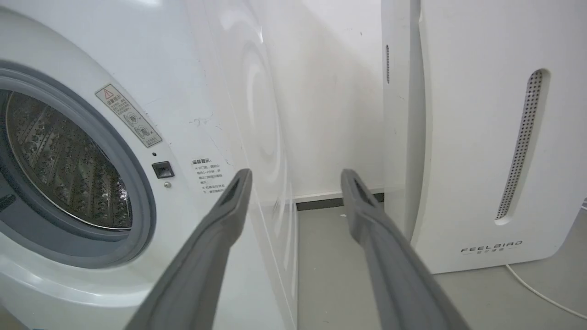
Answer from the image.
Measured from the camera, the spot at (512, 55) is 13.0 in away.
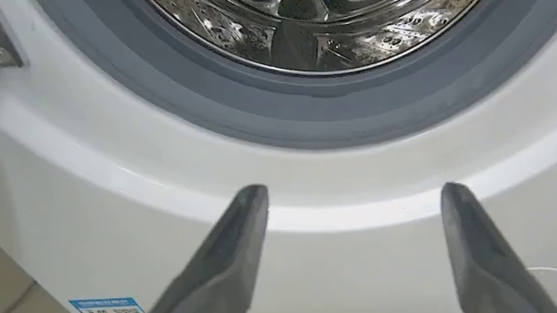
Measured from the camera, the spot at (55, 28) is 11.8 in away.
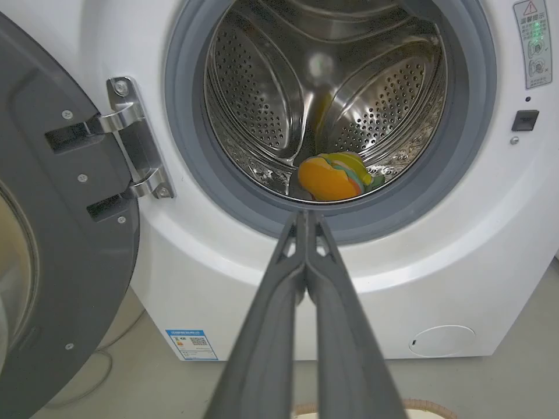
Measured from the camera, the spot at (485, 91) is 10.0 in away.
